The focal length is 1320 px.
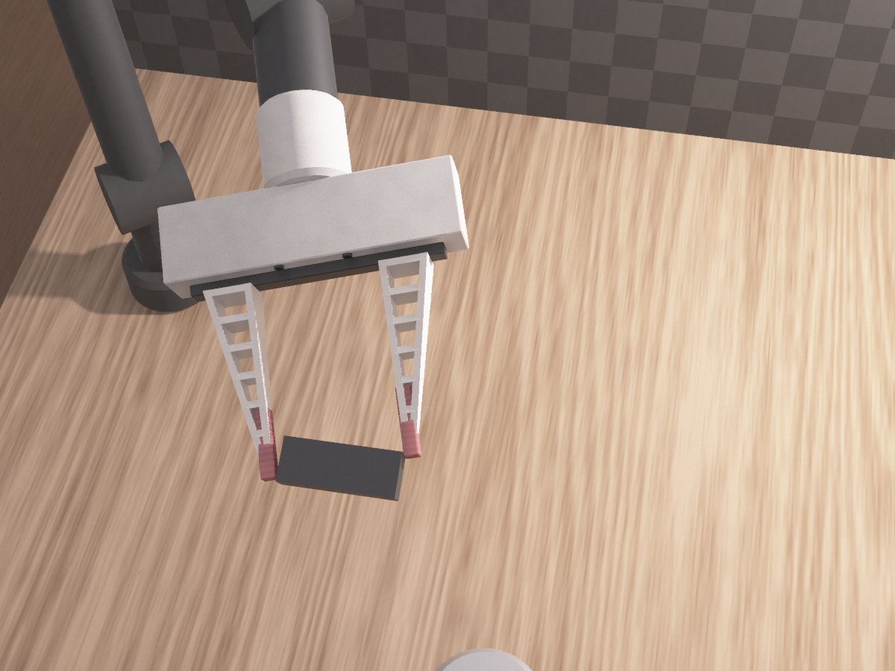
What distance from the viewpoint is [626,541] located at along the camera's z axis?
0.898m

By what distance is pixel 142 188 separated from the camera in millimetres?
926

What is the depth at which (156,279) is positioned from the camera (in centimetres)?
99.5

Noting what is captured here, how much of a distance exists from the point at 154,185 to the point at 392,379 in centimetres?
22.2

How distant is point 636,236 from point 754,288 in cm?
10.2

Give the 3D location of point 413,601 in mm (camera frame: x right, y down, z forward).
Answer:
(-22, 176, 876)

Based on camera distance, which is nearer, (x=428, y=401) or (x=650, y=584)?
(x=650, y=584)

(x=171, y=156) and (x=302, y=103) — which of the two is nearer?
(x=302, y=103)

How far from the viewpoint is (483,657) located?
0.724 metres

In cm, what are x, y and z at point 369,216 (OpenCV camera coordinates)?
(-3.8, -5.7, 63.8)

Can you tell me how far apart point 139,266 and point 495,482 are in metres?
0.319

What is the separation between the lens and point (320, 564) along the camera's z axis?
0.893 meters

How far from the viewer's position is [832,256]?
1040mm

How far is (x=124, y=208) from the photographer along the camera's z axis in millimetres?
924

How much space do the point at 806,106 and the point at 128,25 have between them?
576 millimetres

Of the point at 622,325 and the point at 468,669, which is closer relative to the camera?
the point at 468,669

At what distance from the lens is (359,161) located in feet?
3.641
